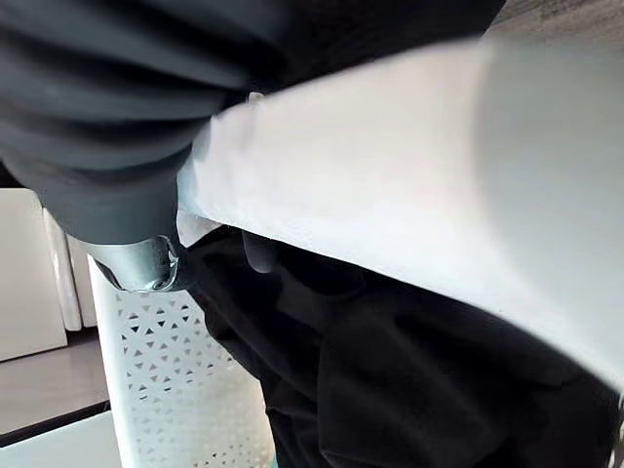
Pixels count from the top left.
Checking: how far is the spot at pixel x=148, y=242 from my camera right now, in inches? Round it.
3 in.
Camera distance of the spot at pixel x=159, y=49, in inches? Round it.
2 in.
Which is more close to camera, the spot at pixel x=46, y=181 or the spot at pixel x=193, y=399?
The spot at pixel x=46, y=181.
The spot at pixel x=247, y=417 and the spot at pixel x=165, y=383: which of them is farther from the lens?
The spot at pixel x=247, y=417.
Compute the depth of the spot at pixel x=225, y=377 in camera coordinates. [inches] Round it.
9 in.
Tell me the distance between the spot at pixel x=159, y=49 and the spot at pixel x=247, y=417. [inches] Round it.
11 in.
